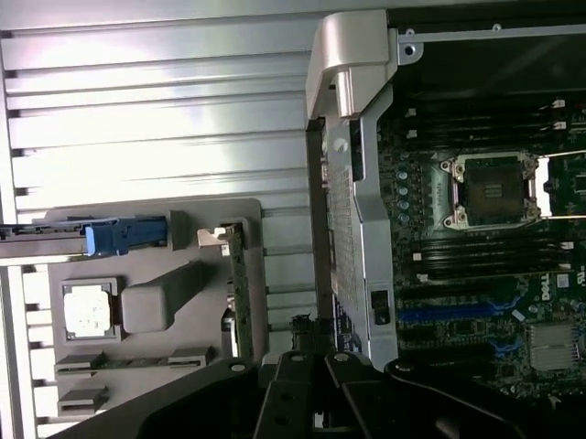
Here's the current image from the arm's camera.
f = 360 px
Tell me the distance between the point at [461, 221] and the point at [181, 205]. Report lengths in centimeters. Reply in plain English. It's about 27.8 cm.
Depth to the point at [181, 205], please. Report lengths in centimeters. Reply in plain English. The camera is 36.6 cm from the point at [181, 205].
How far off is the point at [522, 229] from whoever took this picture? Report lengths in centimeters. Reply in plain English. 35.5 cm or so.
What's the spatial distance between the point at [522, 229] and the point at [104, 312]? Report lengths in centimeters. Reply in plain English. Straight line: 42.0 cm.
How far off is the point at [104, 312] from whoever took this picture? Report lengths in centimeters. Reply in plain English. Maybe 35.0 cm.
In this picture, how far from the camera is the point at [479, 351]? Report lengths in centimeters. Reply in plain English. The camera is 35.8 cm from the point at [479, 351].
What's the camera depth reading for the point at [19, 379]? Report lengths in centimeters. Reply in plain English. Looks like 37.4 cm.
